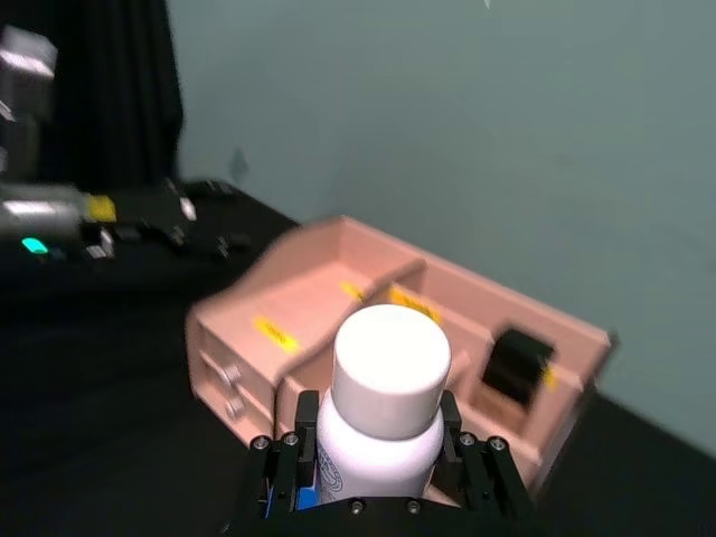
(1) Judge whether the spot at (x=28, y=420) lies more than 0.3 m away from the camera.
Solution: Yes
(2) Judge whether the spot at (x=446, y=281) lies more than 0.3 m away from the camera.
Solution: Yes
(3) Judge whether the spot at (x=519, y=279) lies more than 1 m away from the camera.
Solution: No
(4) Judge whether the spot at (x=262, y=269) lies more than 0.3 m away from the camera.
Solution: Yes
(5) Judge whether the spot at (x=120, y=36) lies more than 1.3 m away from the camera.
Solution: No
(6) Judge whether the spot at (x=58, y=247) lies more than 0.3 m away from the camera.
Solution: Yes
